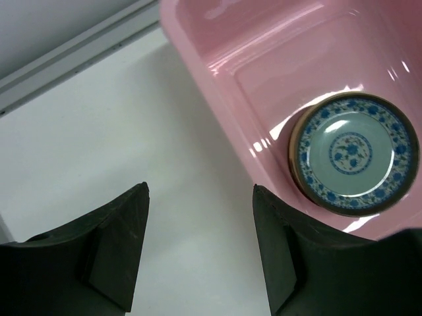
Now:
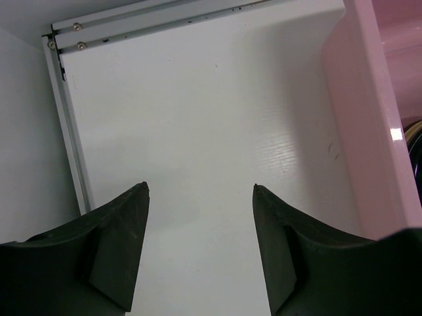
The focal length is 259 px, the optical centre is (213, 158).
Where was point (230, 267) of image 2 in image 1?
[178, 296]
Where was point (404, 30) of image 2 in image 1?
[273, 25]
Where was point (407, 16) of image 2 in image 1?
[265, 14]
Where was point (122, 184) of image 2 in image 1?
hidden
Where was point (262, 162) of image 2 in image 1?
[178, 188]
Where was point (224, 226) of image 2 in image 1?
[161, 259]
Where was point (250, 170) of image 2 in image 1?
[169, 198]
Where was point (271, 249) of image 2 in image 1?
on the gripper
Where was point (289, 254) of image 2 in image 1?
on the gripper
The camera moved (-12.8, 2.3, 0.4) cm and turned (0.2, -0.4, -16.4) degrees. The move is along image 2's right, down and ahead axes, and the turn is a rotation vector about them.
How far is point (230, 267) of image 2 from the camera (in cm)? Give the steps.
Same point in image 1: (178, 296)
Lens distortion: small
Without the rotation = (178, 296) rotated by (-0.2, 0.4, 16.4) degrees = (142, 282)
Parallax in x = 142 - 230 = -88 px
Pixels from centre = 142 - 213 = -71 px
Depth = (focal length * move right - pixels from centre * move ahead) / parallax = (259 * (-12.8) - (-71) * 0.4) / (-88) = (-3315.2 - (-28.4)) / (-88) = -3286.8 / (-88) = 37.4 cm
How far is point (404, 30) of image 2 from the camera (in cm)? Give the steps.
Same point in image 1: (273, 25)
Lens distortion: small
Without the rotation = (273, 25) rotated by (-0.2, 0.4, 16.4) degrees = (310, 48)
Parallax in x = 310 - 404 = -94 px
Pixels from centre = 310 - 213 = 97 px
Depth = (focal length * move right - pixels from centre * move ahead) / parallax = (259 * (-12.8) - 97 * 0.4) / (-94) = (-3315.2 - 38.8) / (-94) = -3354 / (-94) = 35.7 cm
